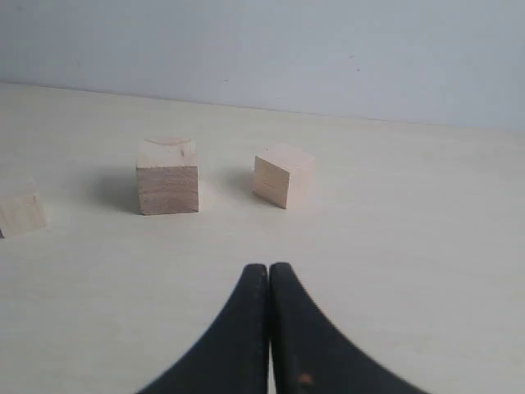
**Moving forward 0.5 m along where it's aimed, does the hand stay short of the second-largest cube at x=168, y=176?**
no

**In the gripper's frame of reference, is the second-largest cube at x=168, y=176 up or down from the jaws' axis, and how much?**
0.064 m down

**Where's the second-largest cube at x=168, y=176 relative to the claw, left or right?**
left

